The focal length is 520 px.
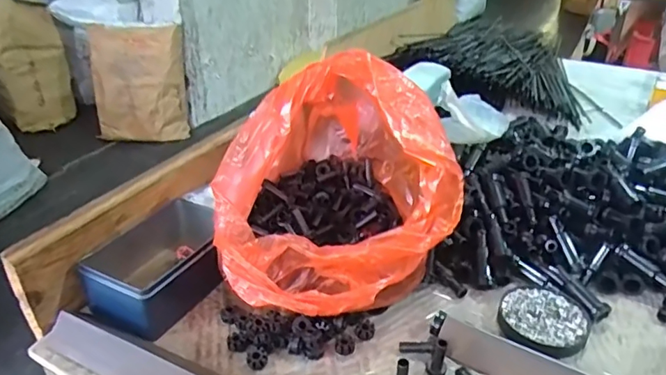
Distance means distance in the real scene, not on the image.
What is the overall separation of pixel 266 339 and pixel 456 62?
2.482 ft

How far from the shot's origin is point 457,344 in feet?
1.61

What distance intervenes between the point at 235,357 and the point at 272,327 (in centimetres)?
4.3

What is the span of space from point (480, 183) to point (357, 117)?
0.18 metres

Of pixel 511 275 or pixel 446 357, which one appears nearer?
pixel 446 357

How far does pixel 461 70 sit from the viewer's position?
40.20 inches

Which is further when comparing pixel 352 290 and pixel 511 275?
pixel 511 275

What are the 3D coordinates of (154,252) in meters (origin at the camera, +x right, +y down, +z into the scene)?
(-0.211, 0.077, 0.616)

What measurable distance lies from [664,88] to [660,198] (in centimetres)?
51.6

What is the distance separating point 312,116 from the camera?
662 millimetres

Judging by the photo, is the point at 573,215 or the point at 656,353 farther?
the point at 573,215

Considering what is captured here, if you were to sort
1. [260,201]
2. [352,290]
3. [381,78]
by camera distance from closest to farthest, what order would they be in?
[352,290]
[381,78]
[260,201]

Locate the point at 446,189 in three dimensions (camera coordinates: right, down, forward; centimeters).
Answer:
(11.4, 0.2, 52.2)

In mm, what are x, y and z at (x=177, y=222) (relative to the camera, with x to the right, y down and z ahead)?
(-188, 43, 631)

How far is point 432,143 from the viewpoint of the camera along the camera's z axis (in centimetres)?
54.1

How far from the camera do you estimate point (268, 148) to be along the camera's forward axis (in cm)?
57.9

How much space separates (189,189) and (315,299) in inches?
10.33

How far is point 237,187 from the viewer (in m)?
0.56

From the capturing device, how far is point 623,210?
603 mm

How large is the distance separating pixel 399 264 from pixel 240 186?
7.46 inches

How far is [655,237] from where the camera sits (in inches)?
23.24

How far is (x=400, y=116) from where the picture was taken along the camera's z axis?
0.54m

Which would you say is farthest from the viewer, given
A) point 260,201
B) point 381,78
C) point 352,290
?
point 260,201
